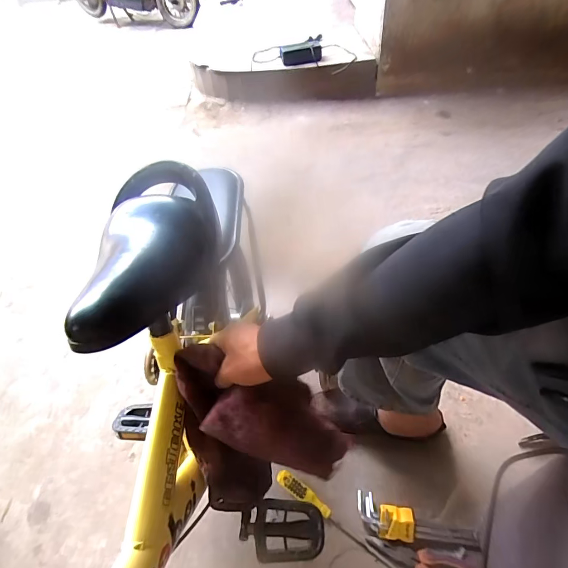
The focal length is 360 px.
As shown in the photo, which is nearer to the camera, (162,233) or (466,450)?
(162,233)

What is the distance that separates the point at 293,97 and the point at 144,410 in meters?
1.761

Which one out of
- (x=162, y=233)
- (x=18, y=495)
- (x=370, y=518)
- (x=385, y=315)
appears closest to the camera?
(x=385, y=315)

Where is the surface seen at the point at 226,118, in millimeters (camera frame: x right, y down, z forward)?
(-303, -866, 1884)

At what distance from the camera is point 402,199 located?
1312 millimetres

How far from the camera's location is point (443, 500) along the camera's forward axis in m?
0.637

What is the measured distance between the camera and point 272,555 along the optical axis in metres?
0.434

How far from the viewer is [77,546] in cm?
62.2

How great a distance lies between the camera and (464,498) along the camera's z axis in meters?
0.634

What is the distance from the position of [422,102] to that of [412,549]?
196.0 cm

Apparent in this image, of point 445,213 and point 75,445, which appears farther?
point 445,213

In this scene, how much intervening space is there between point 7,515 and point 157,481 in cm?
53.6

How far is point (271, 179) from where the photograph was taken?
1423 mm

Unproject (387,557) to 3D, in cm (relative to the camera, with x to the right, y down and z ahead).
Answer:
(16.9, 44.5, 58.3)

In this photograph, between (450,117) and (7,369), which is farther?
(450,117)

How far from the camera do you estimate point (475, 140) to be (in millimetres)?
1634

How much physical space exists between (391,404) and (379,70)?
5.804ft

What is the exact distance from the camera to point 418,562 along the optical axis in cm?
57.8

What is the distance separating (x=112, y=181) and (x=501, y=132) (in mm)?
2005

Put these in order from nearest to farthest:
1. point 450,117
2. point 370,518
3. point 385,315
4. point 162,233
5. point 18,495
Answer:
point 385,315 → point 162,233 → point 370,518 → point 18,495 → point 450,117

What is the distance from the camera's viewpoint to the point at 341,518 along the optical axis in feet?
2.048

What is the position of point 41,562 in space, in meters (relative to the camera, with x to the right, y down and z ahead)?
(-0.407, 0.468, 0.604)

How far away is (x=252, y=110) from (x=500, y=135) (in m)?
1.244
